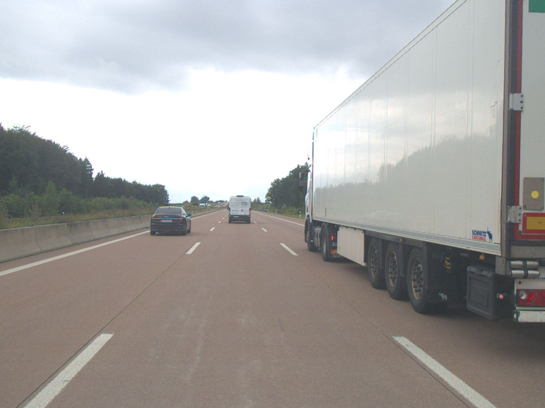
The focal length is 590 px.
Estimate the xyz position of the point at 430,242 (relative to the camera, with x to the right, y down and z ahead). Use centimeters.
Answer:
(220, 51, 827)

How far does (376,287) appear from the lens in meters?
11.5

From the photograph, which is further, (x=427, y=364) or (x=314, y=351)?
(x=314, y=351)

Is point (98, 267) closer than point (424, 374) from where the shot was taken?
No

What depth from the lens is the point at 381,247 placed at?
10855 mm

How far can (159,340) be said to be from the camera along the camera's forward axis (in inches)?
264

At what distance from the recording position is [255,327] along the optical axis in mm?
7508

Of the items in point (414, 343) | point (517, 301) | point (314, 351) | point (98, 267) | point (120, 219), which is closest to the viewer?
point (517, 301)

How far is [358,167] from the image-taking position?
41.6ft

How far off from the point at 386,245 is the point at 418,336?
3991mm

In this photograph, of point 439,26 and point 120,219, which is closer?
point 439,26

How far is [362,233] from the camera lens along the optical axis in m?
12.6

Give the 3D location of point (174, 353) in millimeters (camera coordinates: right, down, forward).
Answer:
(-1013, 1486, 6039)

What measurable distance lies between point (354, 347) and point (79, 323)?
3.51 m

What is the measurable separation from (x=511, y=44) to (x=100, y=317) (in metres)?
6.01

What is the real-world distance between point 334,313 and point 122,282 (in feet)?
16.0

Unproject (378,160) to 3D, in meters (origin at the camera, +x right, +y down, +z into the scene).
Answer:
(1.97, -0.78, 11.03)

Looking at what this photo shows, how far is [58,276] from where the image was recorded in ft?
40.5

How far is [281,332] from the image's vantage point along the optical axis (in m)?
7.20

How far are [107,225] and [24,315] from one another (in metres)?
20.9

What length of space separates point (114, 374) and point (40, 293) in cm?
539

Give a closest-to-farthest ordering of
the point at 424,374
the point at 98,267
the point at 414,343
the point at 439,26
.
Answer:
the point at 424,374 < the point at 414,343 < the point at 439,26 < the point at 98,267

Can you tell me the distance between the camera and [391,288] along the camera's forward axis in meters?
10.4
